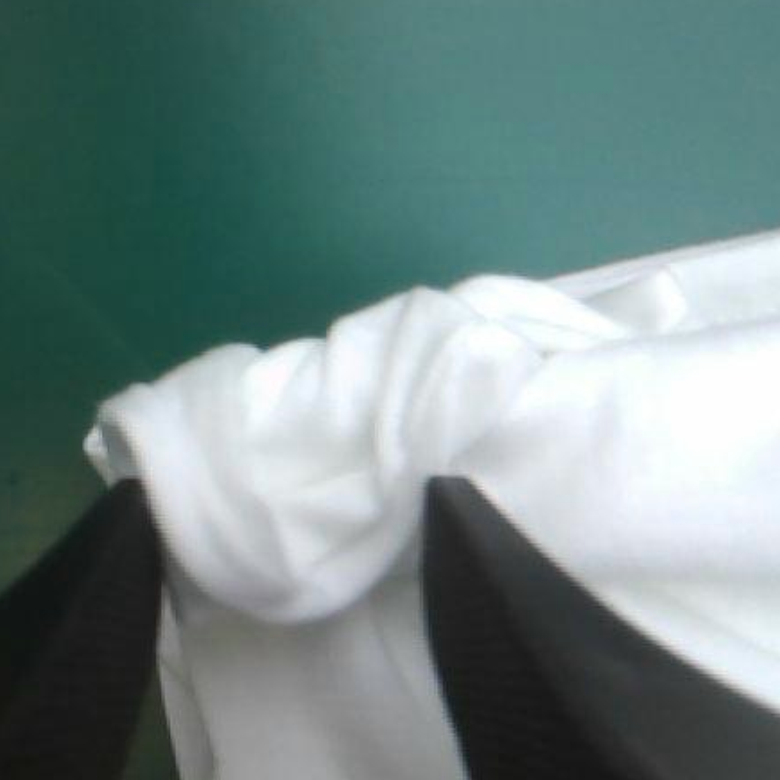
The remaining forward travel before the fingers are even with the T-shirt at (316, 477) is 9mm.
